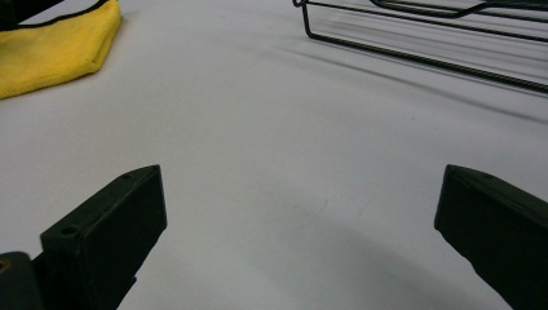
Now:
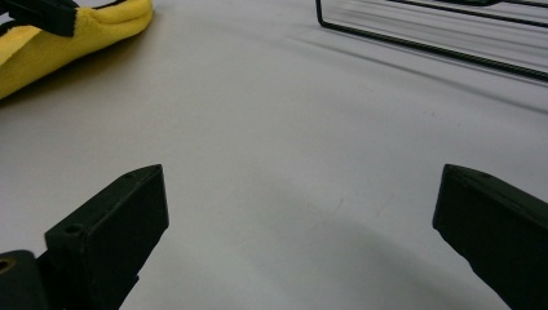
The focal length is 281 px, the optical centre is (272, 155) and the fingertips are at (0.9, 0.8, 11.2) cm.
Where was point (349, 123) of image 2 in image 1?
[335, 128]
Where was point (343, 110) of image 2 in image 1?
[329, 116]
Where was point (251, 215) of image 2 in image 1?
[242, 216]
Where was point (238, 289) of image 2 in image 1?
[231, 289]
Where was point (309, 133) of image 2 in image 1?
[297, 138]
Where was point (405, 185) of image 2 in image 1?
[387, 186]
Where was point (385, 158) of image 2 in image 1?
[369, 161]
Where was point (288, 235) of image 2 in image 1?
[277, 236]
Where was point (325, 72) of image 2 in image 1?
[312, 81]
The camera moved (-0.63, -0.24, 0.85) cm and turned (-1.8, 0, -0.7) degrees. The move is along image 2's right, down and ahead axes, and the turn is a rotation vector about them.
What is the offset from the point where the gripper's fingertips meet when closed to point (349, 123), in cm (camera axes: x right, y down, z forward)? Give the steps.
Match in image 1: (335, 128)
Lens distortion: small
Without the rotation = (335, 128) rotated by (1.8, 0, 0.7) degrees = (336, 120)
Disparity in x = 336 − 349 = -13 px
Pixels from centre = 336 − 272 = 64 px
Depth = (focal length × move right − pixels from centre × move ahead) ÷ disparity = (281 × (-0.63) − 64 × 0.85) ÷ (-13) = (-177.03 − 54.4) ÷ (-13) = -231.43 ÷ (-13) = 17.8 cm
Right of the camera = (x − centre x) × depth ÷ focal length = (349 − 272) × 17.8 ÷ 281 = 4.9 cm
Down from the camera = (y − centre y) × depth ÷ focal length = (123 − 155) × 17.8 ÷ 281 = -2.0 cm
Offset = (right, down, depth) − fingertips = (4.9, -2.0, 17.8) − (0.9, 0.8, 11.2) = (4.0, -2.8, 6.6) cm
Is that point where the fingertips would close? no
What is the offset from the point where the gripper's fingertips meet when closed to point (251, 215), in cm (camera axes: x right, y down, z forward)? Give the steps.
Match in image 1: (242, 216)
Lens distortion: small
Without the rotation = (242, 216) rotated by (1.8, 0, 0.7) degrees = (242, 206)
Disparity in x = 242 − 251 = -9 px, too small to triangulate
Depth ≈ 15.5 cm
Right of the camera = (x − centre x) × depth ÷ focal length = (251 − 272) × 15.5 ÷ 281 = -1.2 cm
Down from the camera = (y − centre y) × depth ÷ focal length = (215 − 155) × 15.5 ÷ 281 = 3.3 cm
Offset = (right, down, depth) − fingertips = (-1.2, 3.3, 15.5) − (0.9, 0.8, 11.2) = (-2.1, 2.5, 4.3) cm
Is that point where the fingertips would close? no
